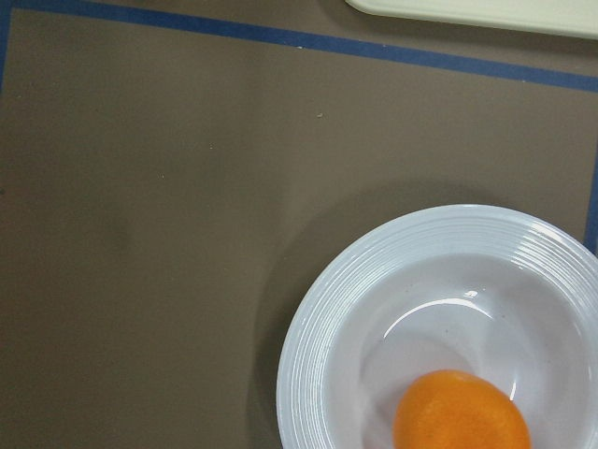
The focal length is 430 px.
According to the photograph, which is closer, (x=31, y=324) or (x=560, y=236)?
(x=560, y=236)

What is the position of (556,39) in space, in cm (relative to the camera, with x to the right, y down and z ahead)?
(17.2, -12.4, 28.7)

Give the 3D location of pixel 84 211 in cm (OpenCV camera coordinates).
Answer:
(-14.0, -0.9, 28.3)

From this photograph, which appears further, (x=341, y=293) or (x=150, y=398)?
(x=150, y=398)

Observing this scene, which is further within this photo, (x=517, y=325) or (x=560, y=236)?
(x=517, y=325)

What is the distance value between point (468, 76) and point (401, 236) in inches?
4.79

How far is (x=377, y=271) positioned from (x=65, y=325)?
206mm

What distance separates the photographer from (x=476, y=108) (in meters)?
0.29

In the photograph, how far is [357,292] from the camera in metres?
0.26

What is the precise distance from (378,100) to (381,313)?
0.455ft

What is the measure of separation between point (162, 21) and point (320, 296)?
0.665 ft

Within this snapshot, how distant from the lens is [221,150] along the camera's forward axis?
28.5 cm

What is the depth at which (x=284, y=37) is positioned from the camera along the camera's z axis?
11.15 inches

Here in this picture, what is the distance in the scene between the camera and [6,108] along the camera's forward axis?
0.28 metres

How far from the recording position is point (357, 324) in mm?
266

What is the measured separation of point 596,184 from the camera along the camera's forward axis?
0.955 ft

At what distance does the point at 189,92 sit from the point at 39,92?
97 millimetres

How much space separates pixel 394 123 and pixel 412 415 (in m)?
0.18

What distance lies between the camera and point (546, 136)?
0.29 meters

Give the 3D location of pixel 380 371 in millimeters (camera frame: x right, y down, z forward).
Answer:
(53, 95, 282)

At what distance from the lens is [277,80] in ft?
0.93
